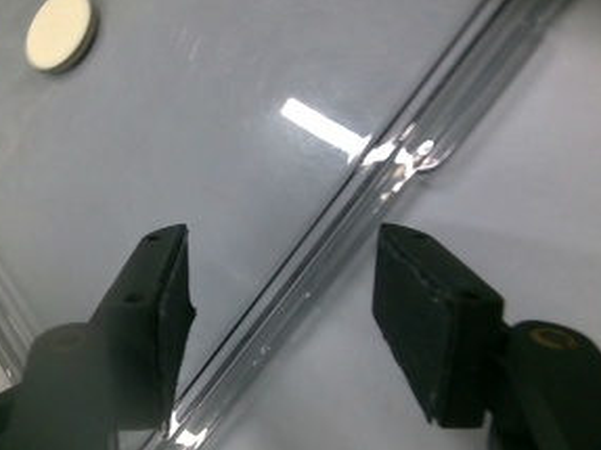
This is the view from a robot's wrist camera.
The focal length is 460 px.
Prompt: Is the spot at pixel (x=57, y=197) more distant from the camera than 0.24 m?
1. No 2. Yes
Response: 1

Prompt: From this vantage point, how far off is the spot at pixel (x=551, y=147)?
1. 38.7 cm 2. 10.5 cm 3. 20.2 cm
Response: 2

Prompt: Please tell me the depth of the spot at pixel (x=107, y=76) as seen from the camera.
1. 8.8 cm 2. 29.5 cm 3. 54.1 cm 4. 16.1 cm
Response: 4

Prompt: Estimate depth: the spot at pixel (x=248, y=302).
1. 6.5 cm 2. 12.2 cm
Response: 2

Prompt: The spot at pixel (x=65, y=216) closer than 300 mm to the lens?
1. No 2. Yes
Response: 2

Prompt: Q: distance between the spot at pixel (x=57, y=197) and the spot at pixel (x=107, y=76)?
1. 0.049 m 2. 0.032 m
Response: 1

